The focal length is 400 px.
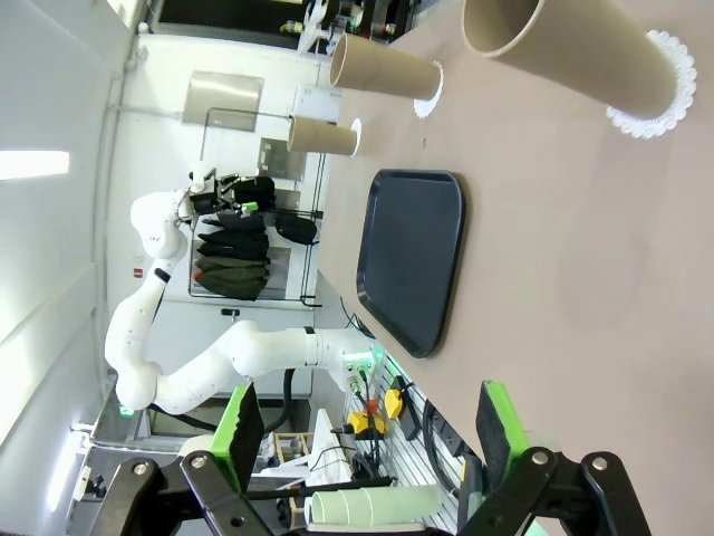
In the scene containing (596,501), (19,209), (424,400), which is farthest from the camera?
(19,209)

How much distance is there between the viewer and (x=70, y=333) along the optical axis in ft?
9.730

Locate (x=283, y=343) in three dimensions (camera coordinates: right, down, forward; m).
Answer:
(-0.190, 0.156, 1.010)

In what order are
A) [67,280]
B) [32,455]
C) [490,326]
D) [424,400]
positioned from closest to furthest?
[490,326], [424,400], [32,455], [67,280]

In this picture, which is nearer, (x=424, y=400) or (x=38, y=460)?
(x=424, y=400)

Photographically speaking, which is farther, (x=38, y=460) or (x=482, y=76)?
(x=38, y=460)

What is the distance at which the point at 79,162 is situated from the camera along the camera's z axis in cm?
284.6

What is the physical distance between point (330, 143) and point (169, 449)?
15.198ft

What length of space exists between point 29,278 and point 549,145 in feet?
10.189

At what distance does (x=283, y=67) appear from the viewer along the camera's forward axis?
3.899 meters

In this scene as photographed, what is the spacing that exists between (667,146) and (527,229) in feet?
0.581

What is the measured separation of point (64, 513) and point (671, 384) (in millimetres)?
4106

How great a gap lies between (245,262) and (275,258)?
0.433m

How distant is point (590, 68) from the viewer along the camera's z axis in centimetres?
19.0

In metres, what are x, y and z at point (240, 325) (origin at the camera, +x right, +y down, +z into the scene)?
(-0.306, 0.112, 1.012)

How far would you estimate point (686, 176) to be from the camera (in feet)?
0.701

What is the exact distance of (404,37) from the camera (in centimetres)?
69.9

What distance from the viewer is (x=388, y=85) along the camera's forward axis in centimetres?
55.9

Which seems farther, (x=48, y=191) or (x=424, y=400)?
(x=48, y=191)

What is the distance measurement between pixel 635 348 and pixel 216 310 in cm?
446.2

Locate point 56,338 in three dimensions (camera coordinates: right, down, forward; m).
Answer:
(-2.461, 0.462, 2.616)

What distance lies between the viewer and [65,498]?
100.54 inches

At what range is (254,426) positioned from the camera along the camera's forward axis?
13.0 centimetres
